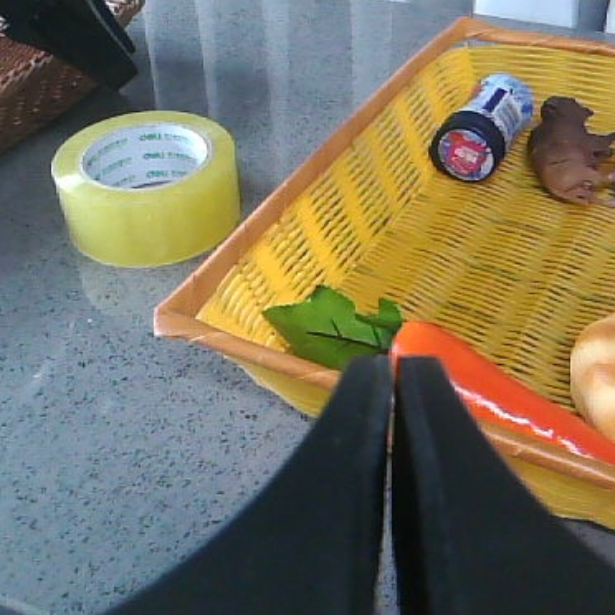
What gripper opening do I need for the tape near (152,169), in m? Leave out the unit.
0.108
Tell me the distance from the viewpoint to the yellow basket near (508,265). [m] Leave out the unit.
0.506
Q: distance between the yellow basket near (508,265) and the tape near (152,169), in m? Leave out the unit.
0.255
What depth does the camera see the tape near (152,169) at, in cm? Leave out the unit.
56.9
